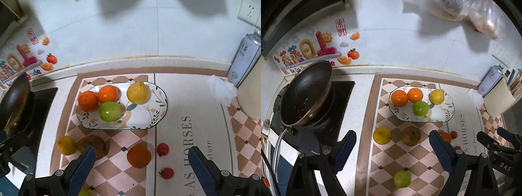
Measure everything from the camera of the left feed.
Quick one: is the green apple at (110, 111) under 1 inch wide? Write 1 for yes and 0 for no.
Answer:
0
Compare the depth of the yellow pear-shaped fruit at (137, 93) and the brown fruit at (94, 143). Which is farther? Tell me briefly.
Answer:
The yellow pear-shaped fruit.
